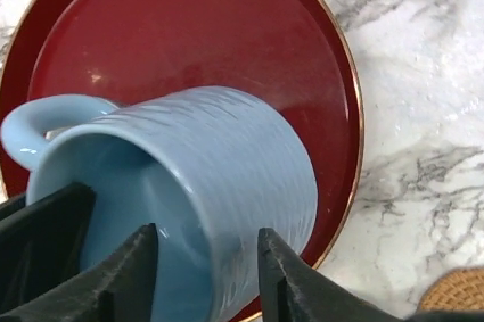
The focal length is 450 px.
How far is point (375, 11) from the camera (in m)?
0.295
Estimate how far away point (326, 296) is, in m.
0.088
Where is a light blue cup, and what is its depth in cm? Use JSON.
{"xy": [202, 163], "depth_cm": 14.9}
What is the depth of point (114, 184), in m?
0.203
